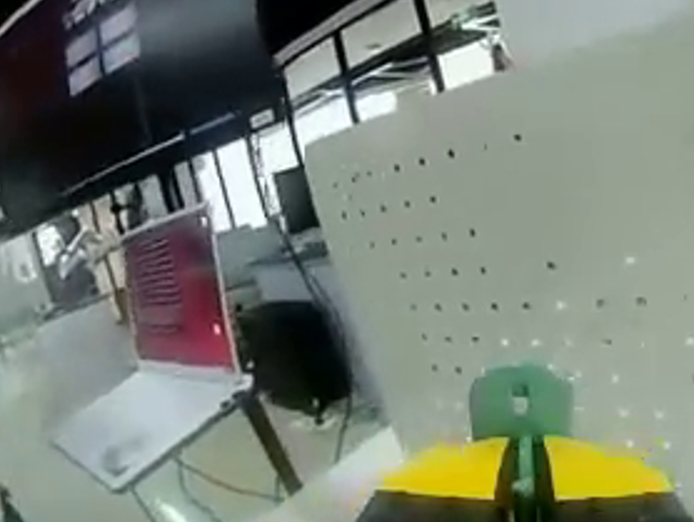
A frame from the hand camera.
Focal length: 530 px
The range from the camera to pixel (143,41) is 626 mm.
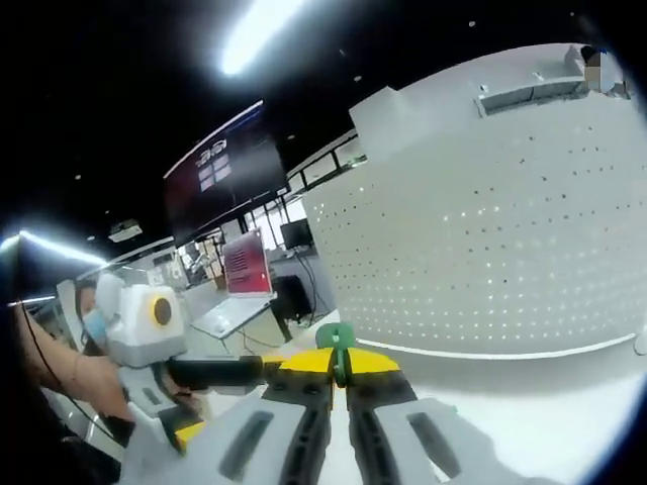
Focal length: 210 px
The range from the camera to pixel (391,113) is 2363 mm.
